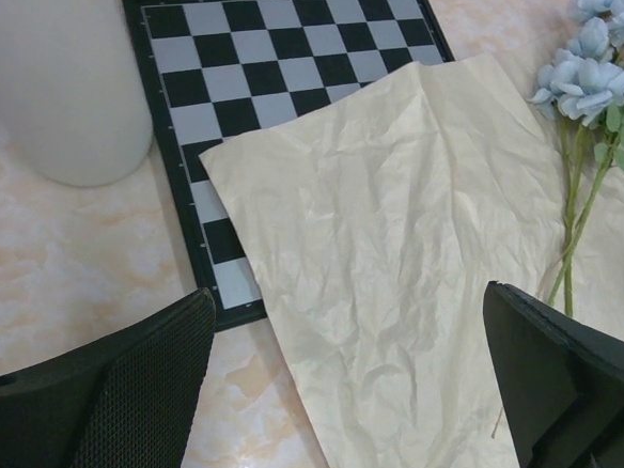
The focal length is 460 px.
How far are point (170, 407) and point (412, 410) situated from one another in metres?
0.30

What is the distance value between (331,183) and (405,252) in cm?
8.8

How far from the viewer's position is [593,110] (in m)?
0.46

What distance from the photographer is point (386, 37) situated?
48.1 centimetres

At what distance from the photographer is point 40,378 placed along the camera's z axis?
0.266 ft

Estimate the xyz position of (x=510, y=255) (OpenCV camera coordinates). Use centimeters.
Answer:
(18.9, 2.1, 42.4)

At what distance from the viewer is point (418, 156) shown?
40.2 cm

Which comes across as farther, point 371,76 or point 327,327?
point 371,76

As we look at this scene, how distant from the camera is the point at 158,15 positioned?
432mm

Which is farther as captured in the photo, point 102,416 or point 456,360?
point 456,360

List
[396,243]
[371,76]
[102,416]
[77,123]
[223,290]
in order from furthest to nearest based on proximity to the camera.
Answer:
[371,76]
[396,243]
[223,290]
[77,123]
[102,416]

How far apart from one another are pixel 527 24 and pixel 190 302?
1.994 ft

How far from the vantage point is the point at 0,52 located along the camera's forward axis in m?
0.25

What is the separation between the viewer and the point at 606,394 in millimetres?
74

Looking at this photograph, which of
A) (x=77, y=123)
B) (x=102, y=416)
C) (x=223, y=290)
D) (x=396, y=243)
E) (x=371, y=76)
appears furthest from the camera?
(x=371, y=76)

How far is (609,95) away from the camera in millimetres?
449

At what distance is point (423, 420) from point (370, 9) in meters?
0.41

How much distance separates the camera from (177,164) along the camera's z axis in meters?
0.39

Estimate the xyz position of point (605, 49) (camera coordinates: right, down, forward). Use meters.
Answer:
(0.340, -0.214, 0.503)

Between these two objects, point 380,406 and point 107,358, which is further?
point 380,406

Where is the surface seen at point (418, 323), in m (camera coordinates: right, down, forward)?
(0.090, 0.075, 0.384)

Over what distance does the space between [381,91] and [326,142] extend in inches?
2.62

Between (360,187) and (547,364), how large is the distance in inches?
12.36
